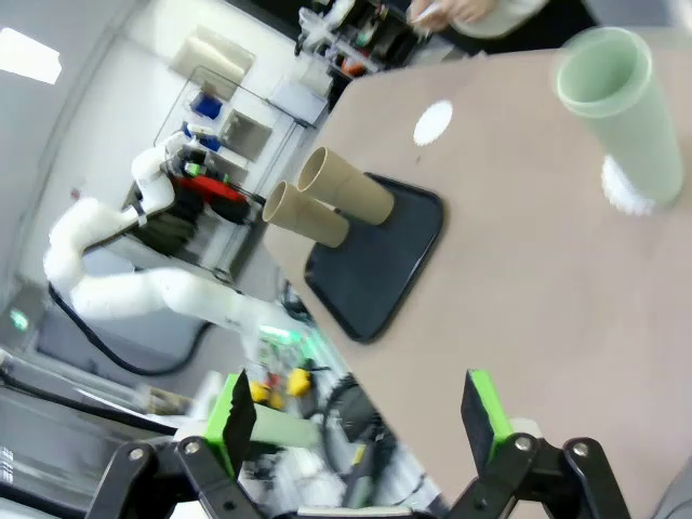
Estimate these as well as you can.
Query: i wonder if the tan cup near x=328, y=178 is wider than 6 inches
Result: No
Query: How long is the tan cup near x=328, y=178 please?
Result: About 6.6 inches
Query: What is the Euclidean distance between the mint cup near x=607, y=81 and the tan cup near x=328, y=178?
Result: About 16.9 inches
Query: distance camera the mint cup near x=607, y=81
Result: About 10.3 inches
